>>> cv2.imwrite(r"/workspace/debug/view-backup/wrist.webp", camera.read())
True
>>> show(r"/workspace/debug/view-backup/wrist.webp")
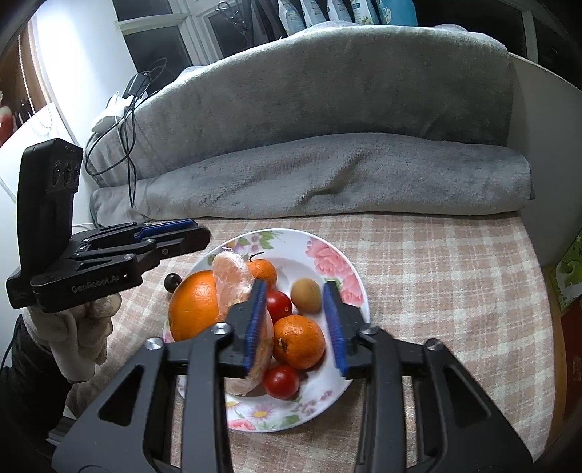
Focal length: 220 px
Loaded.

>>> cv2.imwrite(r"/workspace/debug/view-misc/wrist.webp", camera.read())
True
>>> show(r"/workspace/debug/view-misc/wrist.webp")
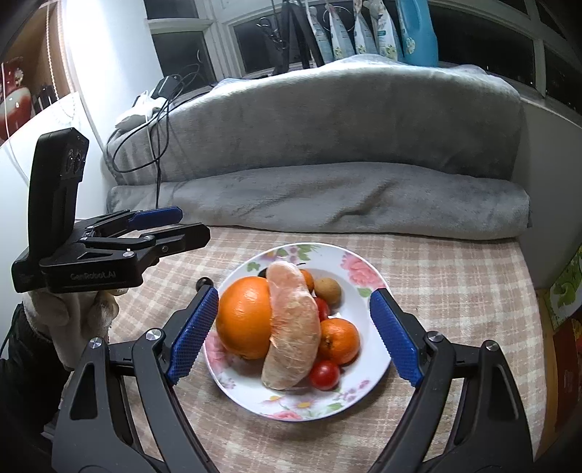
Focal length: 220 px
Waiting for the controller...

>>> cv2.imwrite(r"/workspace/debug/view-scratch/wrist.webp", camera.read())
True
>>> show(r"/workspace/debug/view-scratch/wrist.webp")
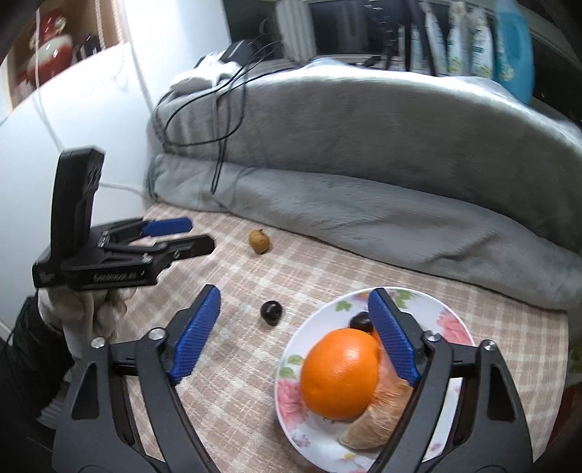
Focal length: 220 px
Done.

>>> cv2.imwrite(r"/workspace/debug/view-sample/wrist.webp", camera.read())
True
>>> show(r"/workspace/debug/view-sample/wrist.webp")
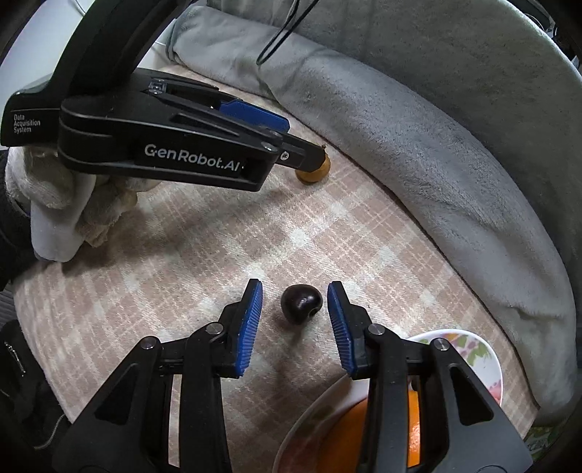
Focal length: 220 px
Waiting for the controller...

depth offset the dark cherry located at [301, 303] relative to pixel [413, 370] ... 5.6 cm
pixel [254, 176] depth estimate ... 8.1 cm
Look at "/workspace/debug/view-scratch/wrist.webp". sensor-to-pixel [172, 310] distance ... 24.8 cm
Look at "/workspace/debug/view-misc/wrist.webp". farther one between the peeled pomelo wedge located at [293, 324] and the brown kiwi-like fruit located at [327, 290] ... the brown kiwi-like fruit
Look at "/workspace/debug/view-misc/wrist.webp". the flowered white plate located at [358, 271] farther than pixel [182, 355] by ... 14.0 cm
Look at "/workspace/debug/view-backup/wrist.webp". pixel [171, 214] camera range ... 33.5 cm
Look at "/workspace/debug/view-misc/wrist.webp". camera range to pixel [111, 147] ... 38.1 cm
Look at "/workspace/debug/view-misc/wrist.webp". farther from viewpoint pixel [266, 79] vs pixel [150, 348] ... pixel [266, 79]
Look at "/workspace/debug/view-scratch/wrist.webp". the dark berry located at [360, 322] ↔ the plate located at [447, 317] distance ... 8.7 cm
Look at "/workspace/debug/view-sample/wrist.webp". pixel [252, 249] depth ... 14.8 cm
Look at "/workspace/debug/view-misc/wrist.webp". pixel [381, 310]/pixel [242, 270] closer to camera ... pixel [381, 310]
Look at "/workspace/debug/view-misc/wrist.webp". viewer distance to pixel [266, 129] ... 28.0 cm
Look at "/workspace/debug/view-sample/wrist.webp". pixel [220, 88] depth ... 22.1 cm
